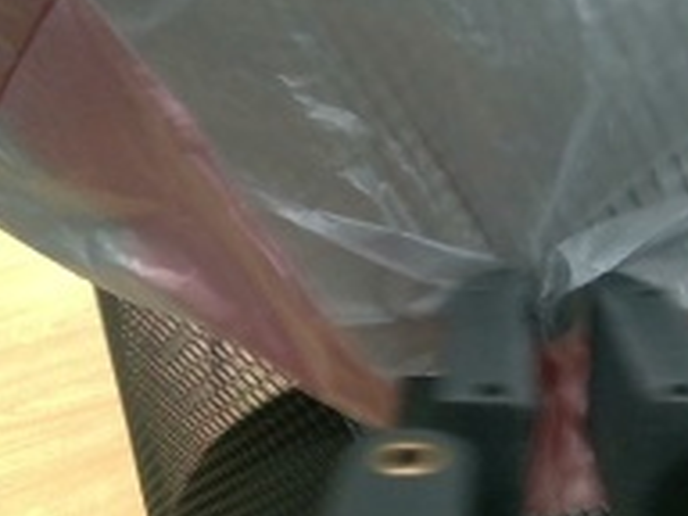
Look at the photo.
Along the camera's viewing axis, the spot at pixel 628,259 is 11 centimeters out.
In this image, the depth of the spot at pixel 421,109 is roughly 11 centimeters.
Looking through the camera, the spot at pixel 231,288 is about 12 centimeters away.
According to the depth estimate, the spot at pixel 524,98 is 10 centimeters from the camera.
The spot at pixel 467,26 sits 10 centimeters from the camera.
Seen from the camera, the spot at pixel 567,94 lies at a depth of 10 centimeters.
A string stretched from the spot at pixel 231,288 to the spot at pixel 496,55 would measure 5 centimeters.
